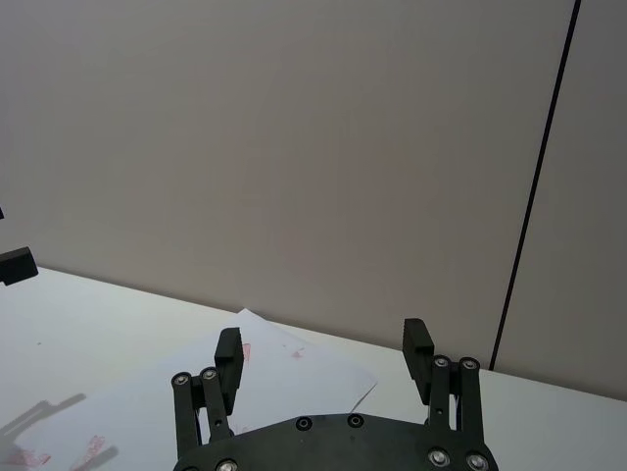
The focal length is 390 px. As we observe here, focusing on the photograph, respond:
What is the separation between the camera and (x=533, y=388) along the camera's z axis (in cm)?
42.7

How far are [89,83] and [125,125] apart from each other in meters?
0.071

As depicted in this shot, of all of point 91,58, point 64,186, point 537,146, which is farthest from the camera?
point 64,186

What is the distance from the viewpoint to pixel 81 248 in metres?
0.594

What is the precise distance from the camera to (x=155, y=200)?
0.529 metres

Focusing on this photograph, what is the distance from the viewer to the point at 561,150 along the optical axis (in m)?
0.378

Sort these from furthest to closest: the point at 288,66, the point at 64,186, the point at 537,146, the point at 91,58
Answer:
the point at 64,186 > the point at 91,58 > the point at 288,66 > the point at 537,146

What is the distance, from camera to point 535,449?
0.356 meters

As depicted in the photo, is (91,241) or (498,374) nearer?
(498,374)

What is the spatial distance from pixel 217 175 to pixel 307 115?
14.1 cm

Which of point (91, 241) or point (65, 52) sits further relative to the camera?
point (91, 241)

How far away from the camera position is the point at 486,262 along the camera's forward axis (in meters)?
0.428

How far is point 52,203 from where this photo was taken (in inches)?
23.00

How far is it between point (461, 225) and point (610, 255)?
0.149 m

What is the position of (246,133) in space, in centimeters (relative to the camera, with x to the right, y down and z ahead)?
(-8.4, -12.3, 46.5)

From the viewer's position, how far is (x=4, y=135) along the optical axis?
57.2 centimetres

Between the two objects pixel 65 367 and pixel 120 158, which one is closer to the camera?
pixel 65 367

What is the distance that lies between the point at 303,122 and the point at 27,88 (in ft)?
1.337

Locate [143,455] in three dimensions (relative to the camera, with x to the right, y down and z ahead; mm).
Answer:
(-148, 189, 328)

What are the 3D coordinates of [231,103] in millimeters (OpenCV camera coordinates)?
(-101, -158, 460)

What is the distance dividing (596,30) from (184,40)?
0.424 meters

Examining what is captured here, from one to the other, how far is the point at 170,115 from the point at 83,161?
0.543ft

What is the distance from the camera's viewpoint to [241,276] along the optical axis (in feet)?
1.719
